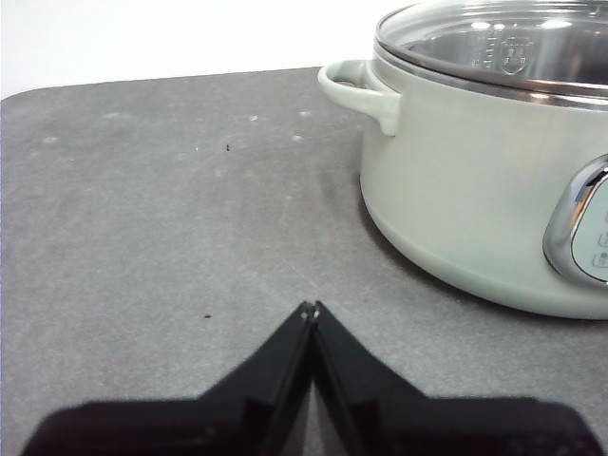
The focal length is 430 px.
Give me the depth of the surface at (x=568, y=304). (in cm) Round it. Maybe 22 centimetres.
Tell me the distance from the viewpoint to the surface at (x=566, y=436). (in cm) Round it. Maybe 5 centimetres.
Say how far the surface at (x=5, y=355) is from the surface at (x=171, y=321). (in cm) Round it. Around 9 centimetres, point to point.
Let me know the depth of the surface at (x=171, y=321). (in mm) The surface at (x=171, y=321) sits about 269 millimetres away.
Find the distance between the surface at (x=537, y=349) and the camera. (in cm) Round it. Depth: 24 centimetres.
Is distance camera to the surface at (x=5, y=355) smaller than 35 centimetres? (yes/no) Yes.
